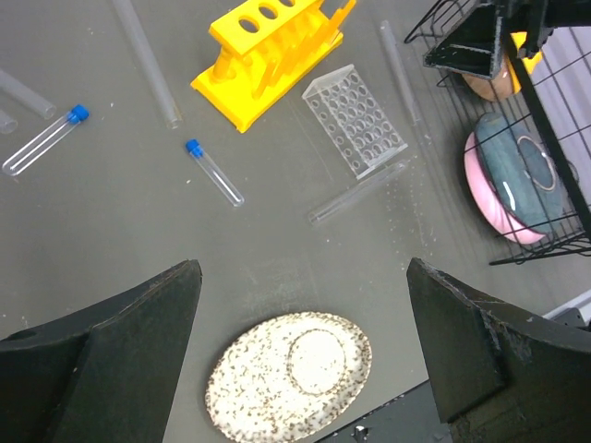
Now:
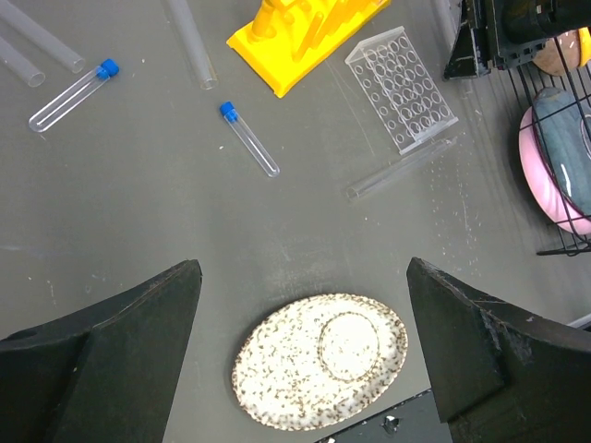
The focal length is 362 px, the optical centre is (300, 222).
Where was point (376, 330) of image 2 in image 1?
[342, 345]
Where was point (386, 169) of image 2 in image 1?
[344, 193]
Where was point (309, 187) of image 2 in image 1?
[273, 214]
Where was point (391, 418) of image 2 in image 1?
[360, 428]
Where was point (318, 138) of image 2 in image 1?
[279, 169]
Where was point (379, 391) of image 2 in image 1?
[347, 403]
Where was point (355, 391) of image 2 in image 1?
[324, 404]
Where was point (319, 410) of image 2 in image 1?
[291, 424]
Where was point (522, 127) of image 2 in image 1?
[466, 149]
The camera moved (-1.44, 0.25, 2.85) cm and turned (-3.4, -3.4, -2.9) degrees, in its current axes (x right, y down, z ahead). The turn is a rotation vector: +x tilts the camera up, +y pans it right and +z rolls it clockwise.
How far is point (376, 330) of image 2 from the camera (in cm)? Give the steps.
In image 1: (342, 345)
Lens distortion: small
Without the rotation = (342, 345) rotated by (3.4, 3.4, 2.9) degrees = (357, 325)
Shift in x = 357 - 376 = -19 px
Pixels from centre = 357 - 300 = 57 px
Depth = (focal length * move right - pixels from centre * move ahead) / shift = (362 * (-1.44) - 57 * 2.85) / (-19) = (-521.28 - 162.45) / (-19) = -683.73 / (-19) = 36.0 cm
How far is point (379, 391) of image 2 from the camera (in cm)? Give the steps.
In image 1: (347, 403)
Lens distortion: small
Without the rotation = (347, 403) rotated by (3.4, 3.4, 2.9) degrees = (359, 381)
Shift in x = 359 - 379 = -20 px
Pixels from centre = 359 - 300 = 59 px
Depth = (focal length * move right - pixels from centre * move ahead) / shift = (362 * (-1.44) - 59 * 2.85) / (-20) = (-521.28 - 168.15) / (-20) = -689.43 / (-20) = 34.5 cm
